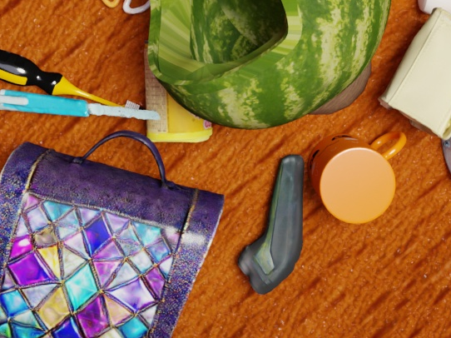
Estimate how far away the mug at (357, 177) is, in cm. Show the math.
Edges: (310, 177), (395, 177)
Physical size parallel to the image plane ≈ 9.0 cm
Size in the image = 395 - 310 = 85 px
Focal length ≈ 760 px
Depth = focal length * physical size / size in the image = 760 * 9.0 / 85 = 80.5 cm
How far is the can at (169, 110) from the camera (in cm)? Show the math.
Edges: (143, 58), (212, 134)
Physical size parallel to the image plane ≈ 10.6 cm
Size in the image = sqrt((212 - 143)^2 + (134 - 58)^2) = 103 px
Depth = focal length * physical size / size in the image = 760 * 10.6 / 103 = 78.2 cm
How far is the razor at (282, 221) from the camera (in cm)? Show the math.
Edges: (303, 161), (251, 285)
Physical size parallel to the image plane ≈ 14.5 cm
Size in the image = sqrt((303 - 251)^2 + (285 - 161)^2) = 134 px
Depth = focal length * physical size / size in the image = 760 * 14.5 / 134 = 82.2 cm
